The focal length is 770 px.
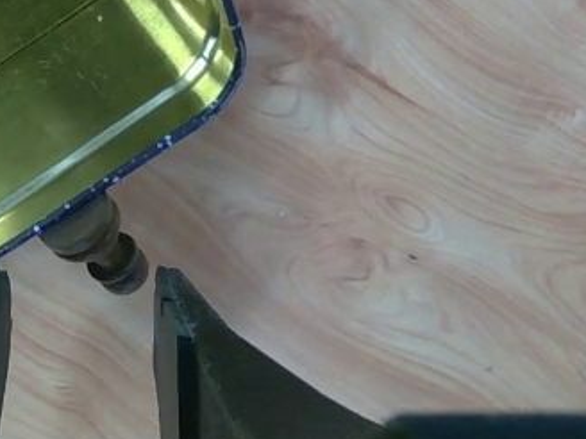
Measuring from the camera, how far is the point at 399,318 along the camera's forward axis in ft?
0.68

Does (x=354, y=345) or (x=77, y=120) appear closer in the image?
(x=77, y=120)

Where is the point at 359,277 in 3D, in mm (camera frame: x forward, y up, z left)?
(203, -14, -15)

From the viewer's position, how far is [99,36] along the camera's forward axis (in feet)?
0.57

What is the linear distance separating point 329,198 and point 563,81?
6.4 centimetres

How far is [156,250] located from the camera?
188mm

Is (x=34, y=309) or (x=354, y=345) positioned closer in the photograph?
(x=34, y=309)

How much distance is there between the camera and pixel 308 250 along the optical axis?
198mm

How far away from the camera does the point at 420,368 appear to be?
8.35 inches

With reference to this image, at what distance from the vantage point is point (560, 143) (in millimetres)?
210

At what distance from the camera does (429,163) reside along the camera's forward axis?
202mm

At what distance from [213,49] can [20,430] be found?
0.350 ft

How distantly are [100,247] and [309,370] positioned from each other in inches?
2.54

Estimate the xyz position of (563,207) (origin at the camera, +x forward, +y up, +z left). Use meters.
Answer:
(0.213, 0.003, -0.066)

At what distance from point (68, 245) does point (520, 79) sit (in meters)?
0.12

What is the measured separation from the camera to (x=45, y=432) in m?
0.19

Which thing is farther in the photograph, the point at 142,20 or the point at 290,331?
the point at 290,331

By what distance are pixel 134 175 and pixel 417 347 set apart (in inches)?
3.36

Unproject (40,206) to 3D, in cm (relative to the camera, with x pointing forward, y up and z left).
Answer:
(17.2, 0.3, 5.9)

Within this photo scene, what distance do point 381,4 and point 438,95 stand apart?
2.6cm

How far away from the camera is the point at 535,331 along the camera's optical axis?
21.8 centimetres
